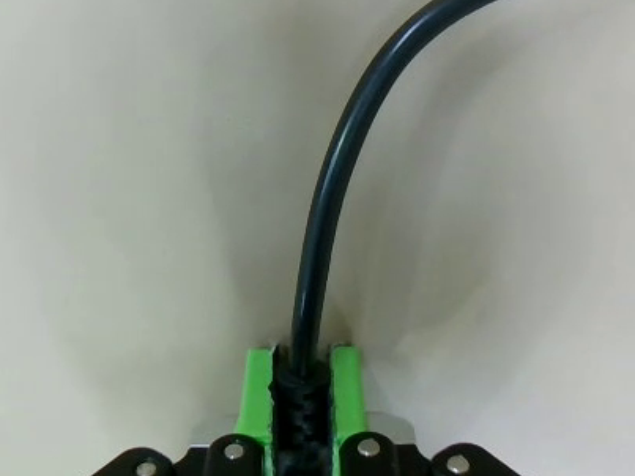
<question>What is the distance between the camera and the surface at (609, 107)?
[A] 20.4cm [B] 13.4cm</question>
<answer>B</answer>
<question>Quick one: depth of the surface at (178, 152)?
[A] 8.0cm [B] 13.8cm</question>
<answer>B</answer>
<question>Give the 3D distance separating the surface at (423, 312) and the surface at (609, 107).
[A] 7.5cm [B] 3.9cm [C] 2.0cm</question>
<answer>A</answer>
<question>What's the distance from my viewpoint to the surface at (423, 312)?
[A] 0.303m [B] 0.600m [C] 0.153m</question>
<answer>C</answer>
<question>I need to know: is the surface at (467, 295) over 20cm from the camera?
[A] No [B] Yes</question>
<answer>A</answer>
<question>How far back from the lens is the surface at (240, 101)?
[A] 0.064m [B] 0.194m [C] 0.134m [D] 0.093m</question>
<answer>C</answer>
